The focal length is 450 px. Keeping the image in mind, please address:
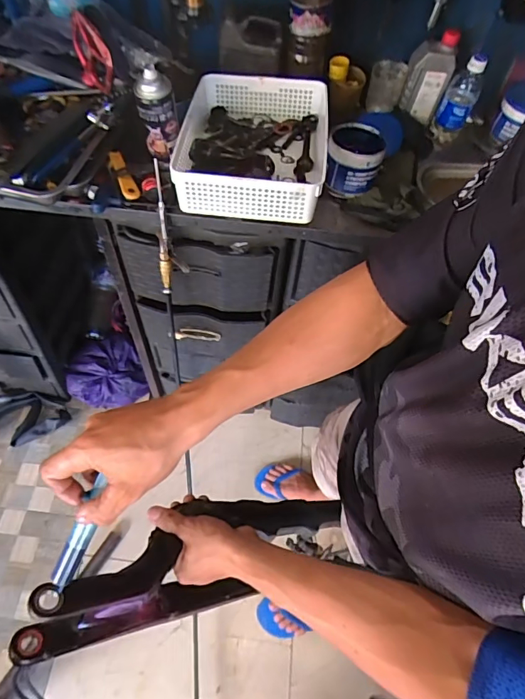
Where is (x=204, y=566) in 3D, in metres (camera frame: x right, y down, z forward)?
(-0.063, 0.233, 0.489)

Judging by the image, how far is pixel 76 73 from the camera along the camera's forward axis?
76.5 cm

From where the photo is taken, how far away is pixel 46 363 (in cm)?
129.3

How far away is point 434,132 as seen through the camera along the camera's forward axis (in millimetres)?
934

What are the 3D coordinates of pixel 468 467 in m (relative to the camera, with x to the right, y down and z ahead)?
(0.144, 0.083, 0.320)

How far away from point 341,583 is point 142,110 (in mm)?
732

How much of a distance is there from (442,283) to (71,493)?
0.366 meters

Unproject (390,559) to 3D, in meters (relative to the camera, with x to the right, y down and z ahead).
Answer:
(0.137, 0.225, 0.491)

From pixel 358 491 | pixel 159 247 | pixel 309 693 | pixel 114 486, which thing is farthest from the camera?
pixel 309 693

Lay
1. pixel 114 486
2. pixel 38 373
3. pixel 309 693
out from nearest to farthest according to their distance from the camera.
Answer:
pixel 114 486
pixel 309 693
pixel 38 373

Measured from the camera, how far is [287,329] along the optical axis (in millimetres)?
419

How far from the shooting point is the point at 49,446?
1422 mm

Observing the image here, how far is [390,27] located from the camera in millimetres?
837

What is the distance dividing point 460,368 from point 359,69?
81.1 centimetres

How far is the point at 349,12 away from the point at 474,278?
28.80 inches

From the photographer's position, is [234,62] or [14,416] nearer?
[234,62]

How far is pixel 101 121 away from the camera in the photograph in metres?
0.760

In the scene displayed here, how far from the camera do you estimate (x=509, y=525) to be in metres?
0.269

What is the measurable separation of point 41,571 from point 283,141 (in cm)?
126.9

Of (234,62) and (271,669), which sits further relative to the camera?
(271,669)

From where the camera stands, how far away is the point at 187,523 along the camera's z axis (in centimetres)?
51.3

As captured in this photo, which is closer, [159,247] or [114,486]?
[114,486]

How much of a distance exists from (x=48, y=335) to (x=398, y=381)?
4.022ft
